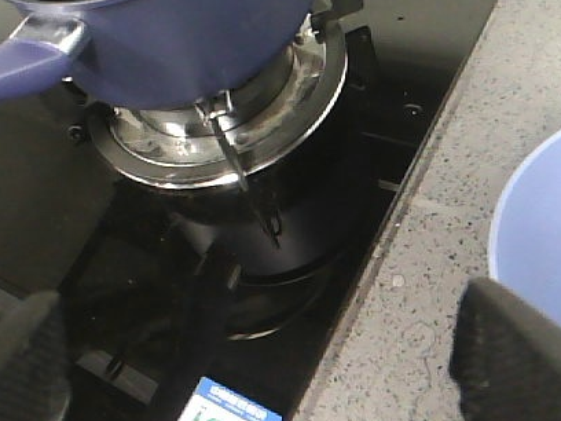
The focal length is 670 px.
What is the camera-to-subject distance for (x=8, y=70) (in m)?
0.277

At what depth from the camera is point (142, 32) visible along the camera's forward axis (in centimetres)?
30.2

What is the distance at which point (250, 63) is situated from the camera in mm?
341

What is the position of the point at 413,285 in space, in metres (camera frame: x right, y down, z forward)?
(0.065, 0.037, 0.339)

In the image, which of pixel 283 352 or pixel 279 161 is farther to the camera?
pixel 279 161

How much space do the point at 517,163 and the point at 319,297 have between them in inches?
4.99

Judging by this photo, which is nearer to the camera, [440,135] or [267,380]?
[267,380]

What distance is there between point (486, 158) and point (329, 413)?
156 mm

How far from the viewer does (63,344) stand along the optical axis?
11.1 centimetres

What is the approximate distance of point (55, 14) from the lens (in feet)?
0.968

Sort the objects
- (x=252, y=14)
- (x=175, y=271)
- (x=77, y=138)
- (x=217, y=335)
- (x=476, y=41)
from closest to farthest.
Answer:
(x=252, y=14) < (x=217, y=335) < (x=175, y=271) < (x=476, y=41) < (x=77, y=138)

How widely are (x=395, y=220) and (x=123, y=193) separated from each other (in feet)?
0.558

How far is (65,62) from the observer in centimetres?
29.5

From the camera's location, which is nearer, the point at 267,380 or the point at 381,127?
the point at 267,380

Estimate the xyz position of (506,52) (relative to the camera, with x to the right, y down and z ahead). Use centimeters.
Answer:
(13.5, -9.4, 40.1)

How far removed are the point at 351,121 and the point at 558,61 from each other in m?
0.123

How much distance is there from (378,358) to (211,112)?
15.3cm

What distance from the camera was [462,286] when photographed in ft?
1.086

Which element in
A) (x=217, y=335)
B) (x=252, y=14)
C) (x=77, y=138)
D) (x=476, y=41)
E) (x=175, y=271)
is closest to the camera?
(x=252, y=14)

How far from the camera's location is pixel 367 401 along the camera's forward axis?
31.5cm

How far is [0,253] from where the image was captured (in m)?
0.418

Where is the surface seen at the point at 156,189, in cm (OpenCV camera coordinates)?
(-7.6, -1.3, 41.0)

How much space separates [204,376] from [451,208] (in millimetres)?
152
